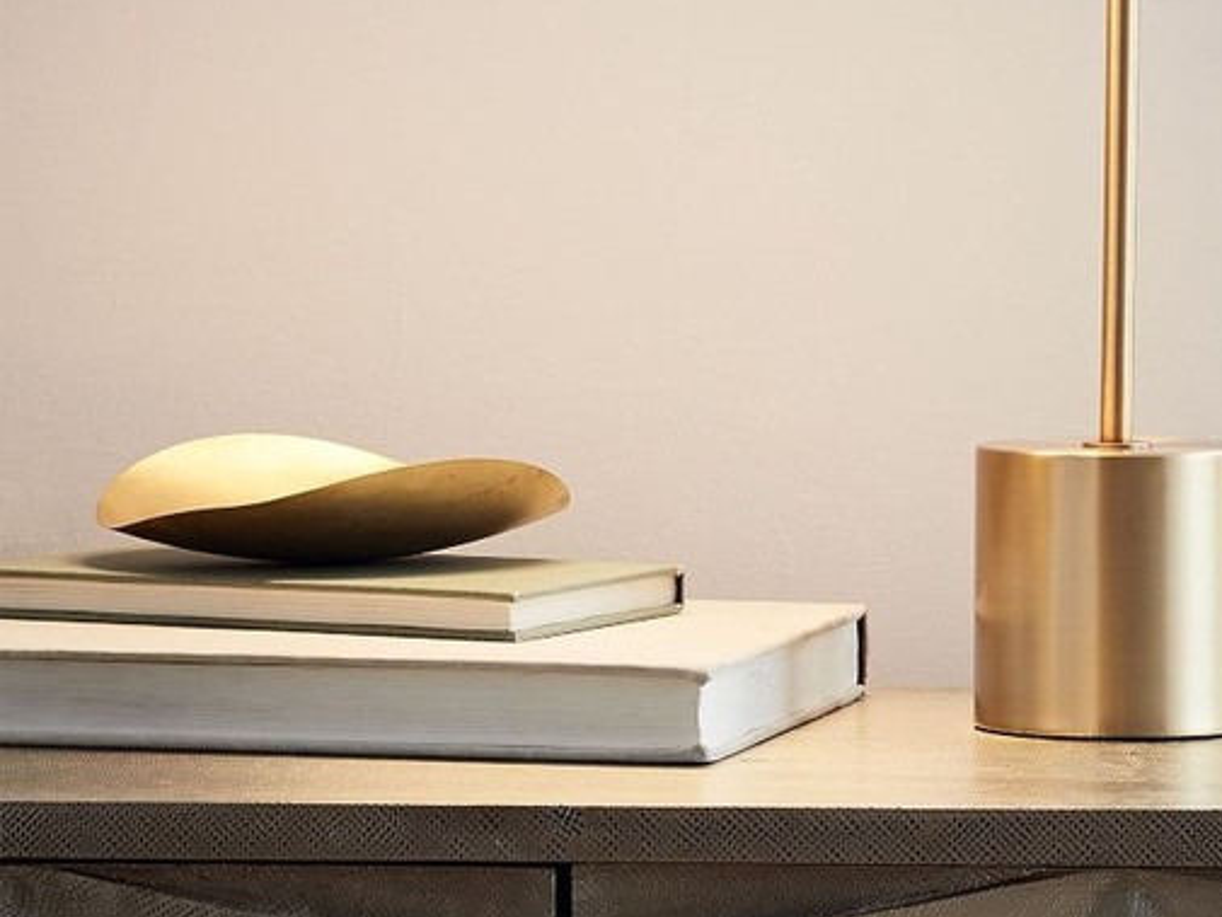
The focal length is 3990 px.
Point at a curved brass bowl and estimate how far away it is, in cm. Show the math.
Pixel: (320, 499)
Edge pixels: (102, 499), (567, 504)
Size in pixels = √((567 - 102)² + (504 - 499)²) = 465 px
Physical size ≈ 16.5 cm
Depth = focal length · physical size / size in pixels = 3990 · 16.5 / 465 = 141.6 cm
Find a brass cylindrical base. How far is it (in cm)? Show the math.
Pixel: (1116, 589)
Edge pixels: (1114, 448), (1121, 736)
Size in pixels = √((1121 - 1114)² + (736 - 448)²) = 288 px
Physical size ≈ 9.9 cm
Depth = focal length · physical size / size in pixels = 3990 · 9.9 / 288 = 137.2 cm
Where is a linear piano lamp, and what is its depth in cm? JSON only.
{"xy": [1073, 509], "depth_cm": 137.1}
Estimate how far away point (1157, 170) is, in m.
1.590
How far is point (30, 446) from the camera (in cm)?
160.3
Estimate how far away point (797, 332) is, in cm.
159.4
